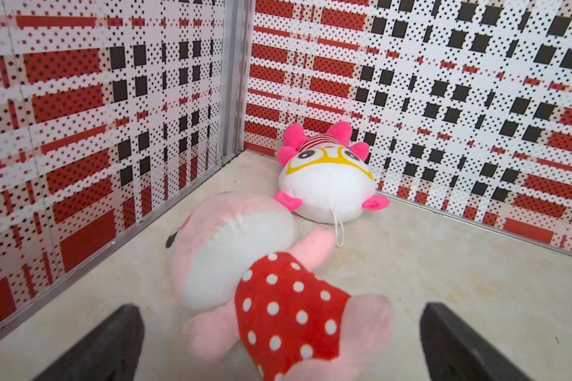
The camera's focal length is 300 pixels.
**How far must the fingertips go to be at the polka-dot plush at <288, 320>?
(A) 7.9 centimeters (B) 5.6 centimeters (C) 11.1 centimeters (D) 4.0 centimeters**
C

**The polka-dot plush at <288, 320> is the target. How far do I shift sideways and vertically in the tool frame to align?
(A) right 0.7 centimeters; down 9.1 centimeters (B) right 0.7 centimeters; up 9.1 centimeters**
A

